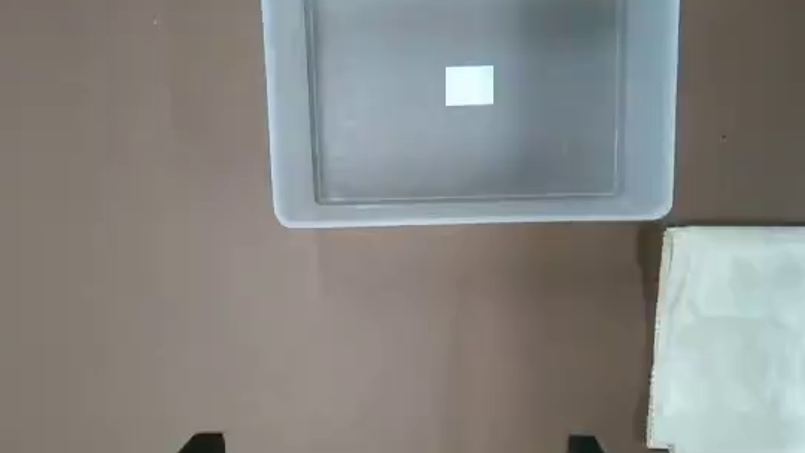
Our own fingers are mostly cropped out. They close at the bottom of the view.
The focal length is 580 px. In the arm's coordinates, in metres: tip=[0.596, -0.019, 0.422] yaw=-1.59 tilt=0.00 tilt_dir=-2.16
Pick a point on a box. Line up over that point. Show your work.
Box: pixel (289, 87)
Spot straight below the gripper: (428, 253)
Gap right in the image ≈ -0.116 m
Gap up in the image ≈ 0.153 m
Image right, in the arm's axes = (cos(yaw), sin(yaw)) = (cos(-1.59), sin(-1.59)) = (-0.019, -1.000)
Image up, in the arm's axes = (-sin(yaw), cos(yaw)) = (1.000, -0.019)
Move = gap right × image right + gap up × image up = -0.116 × (-0.019, -1.000) + 0.153 × (1.000, -0.019) = (0.155, 0.113) m
Target = tip + move = (0.596, -0.019) + (0.155, 0.113) = (0.751, 0.094) m
Distance to move = √(0.155² + 0.113²) = 0.192 m
Lined up before moving (within 0.02 m)? 0.192 ≥ 0.02, so no
